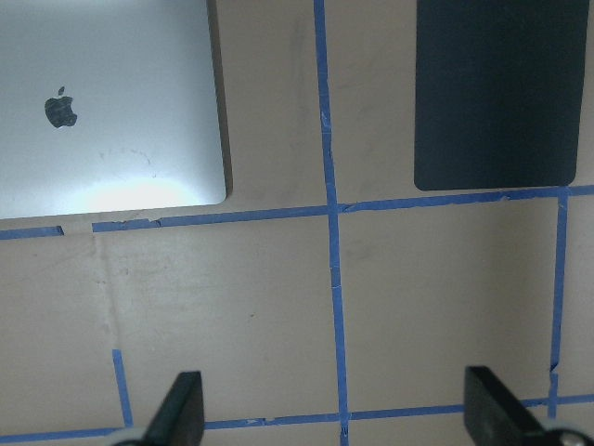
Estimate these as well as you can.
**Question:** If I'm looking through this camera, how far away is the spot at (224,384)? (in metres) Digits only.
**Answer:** 0.487

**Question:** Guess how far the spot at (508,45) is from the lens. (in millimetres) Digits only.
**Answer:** 413

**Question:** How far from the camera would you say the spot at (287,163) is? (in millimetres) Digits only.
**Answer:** 437

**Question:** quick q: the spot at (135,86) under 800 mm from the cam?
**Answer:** yes

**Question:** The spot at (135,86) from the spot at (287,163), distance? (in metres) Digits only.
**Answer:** 0.164

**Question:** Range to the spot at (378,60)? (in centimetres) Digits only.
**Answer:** 41.7

